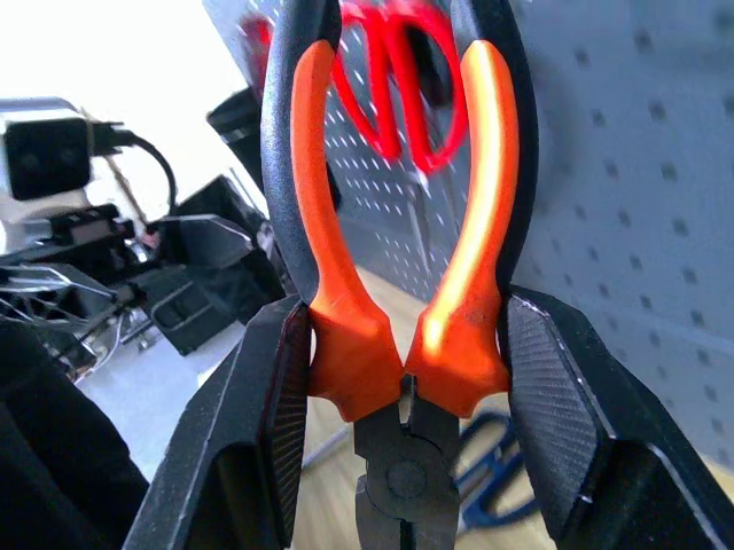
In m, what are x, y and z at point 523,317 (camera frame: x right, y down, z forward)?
(0.030, 0.008, 0.083)

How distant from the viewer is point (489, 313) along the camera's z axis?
0.09 metres

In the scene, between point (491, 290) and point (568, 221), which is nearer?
point (491, 290)

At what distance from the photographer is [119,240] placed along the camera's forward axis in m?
0.26

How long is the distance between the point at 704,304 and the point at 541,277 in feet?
0.35

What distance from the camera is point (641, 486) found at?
0.190 feet

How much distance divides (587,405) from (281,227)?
6.0 centimetres

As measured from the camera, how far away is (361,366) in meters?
0.09

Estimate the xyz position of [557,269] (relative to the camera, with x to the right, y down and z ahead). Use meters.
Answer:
(0.129, -0.003, 0.295)

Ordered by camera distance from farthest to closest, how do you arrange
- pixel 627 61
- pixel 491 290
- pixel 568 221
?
1. pixel 568 221
2. pixel 627 61
3. pixel 491 290

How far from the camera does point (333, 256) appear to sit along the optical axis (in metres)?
0.09

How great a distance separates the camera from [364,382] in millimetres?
88

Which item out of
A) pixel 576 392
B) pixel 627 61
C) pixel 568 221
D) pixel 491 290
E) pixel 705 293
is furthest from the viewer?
pixel 568 221

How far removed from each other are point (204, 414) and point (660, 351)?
0.929ft

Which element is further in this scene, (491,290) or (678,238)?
(678,238)

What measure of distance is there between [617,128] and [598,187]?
0.118 ft

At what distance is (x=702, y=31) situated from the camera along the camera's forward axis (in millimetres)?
151

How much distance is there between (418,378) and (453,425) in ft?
0.04

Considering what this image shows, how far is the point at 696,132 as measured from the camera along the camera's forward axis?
0.17 metres

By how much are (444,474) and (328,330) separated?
3.8cm

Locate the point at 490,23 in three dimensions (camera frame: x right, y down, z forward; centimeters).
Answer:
(2.6, -5.0, 8.9)

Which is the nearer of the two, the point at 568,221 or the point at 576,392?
the point at 576,392

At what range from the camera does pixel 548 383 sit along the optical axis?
0.238ft
